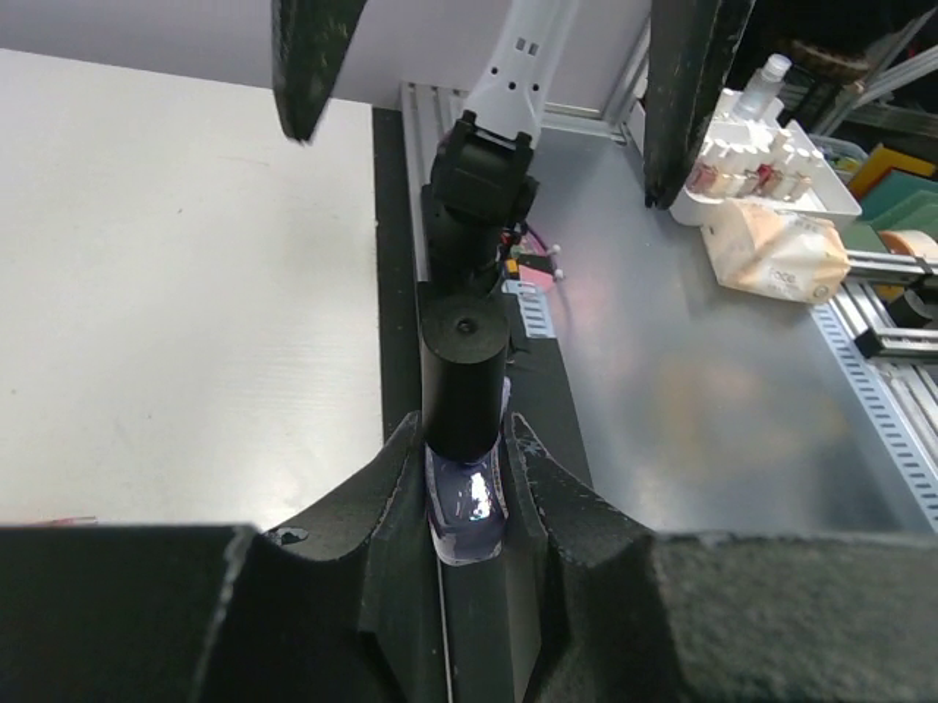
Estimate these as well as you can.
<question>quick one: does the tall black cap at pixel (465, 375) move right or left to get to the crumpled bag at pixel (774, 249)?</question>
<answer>right</answer>
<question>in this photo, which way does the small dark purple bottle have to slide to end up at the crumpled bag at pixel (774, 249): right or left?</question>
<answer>right</answer>
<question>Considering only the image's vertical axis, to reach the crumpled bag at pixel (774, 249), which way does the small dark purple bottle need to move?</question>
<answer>up</answer>
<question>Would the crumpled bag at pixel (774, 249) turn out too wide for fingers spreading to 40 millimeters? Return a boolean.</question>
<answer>true</answer>
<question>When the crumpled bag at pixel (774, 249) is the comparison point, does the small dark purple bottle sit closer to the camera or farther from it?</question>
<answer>closer</answer>
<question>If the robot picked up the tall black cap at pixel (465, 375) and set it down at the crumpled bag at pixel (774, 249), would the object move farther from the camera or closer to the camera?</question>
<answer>farther</answer>
